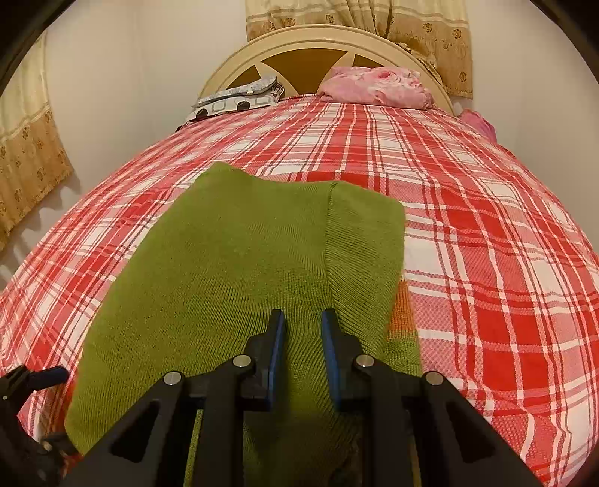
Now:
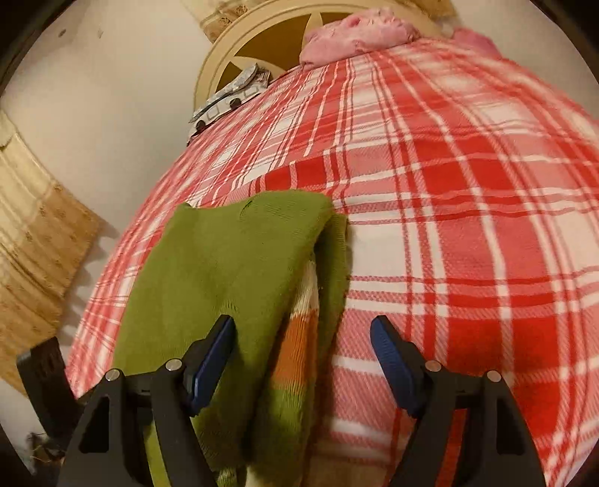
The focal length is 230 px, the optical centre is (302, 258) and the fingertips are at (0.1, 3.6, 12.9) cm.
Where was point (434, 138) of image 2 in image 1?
[454, 192]
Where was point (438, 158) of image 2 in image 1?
[458, 206]
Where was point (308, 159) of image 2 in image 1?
[352, 173]
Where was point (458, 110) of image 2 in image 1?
[469, 178]
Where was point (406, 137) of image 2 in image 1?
[435, 184]
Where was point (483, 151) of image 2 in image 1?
[488, 211]
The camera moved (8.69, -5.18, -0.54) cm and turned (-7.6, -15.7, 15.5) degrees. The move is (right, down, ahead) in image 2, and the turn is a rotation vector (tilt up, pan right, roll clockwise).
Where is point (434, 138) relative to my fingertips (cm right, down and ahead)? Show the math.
Same point in image 1: (454, 192)
Lens distortion: too large to triangulate
Depth ≈ 16.4 cm
Right of the camera ≈ 12.1 cm
Down from the camera ≈ -10.9 cm
Offset = (right, down, depth) − fingertips = (12.1, -10.9, 16.4) − (0.1, 3.6, 12.9) = (12.0, -14.5, 3.5) cm
If I closed now, would that point be between the fingertips? no
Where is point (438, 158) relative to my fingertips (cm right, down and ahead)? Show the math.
Same point in image 1: (458, 206)
Lens distortion: too large to triangulate
Depth ≈ 15.1 cm
Right of the camera ≈ 11.1 cm
Down from the camera ≈ -8.1 cm
Offset = (right, down, depth) − fingertips = (11.1, -8.1, 15.1) − (0.1, 3.6, 12.9) = (11.0, -11.7, 2.2) cm
If I closed now, would that point be between the fingertips? no
